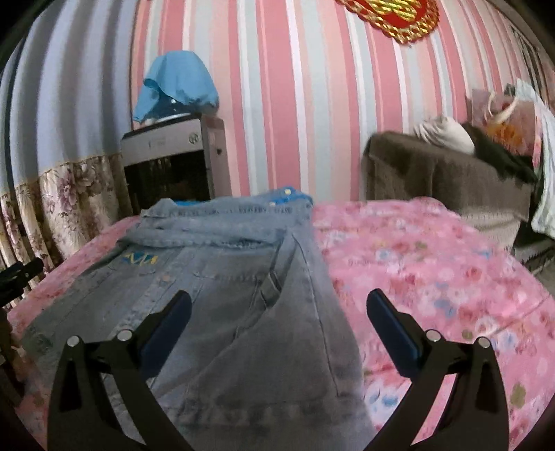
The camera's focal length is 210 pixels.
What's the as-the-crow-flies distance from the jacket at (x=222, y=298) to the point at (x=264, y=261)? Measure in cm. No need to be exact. approx 9 cm
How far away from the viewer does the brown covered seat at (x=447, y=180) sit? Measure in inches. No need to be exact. I'd say 19 in.
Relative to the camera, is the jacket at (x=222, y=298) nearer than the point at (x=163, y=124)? yes
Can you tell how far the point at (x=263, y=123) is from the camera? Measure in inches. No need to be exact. It's roughly 35 in from the lens.
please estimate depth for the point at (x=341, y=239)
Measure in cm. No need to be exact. Roughly 37 cm from the viewpoint.
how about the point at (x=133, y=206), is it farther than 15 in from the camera yes
